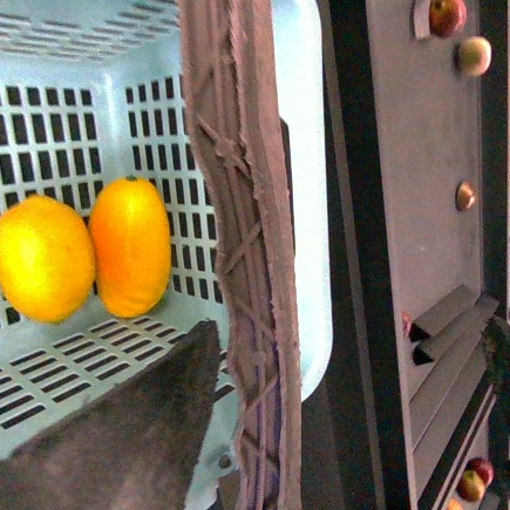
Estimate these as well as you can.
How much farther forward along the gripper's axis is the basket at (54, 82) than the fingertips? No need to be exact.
28 cm along the approach axis.

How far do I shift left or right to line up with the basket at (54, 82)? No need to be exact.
Estimate: 19 cm to the left.

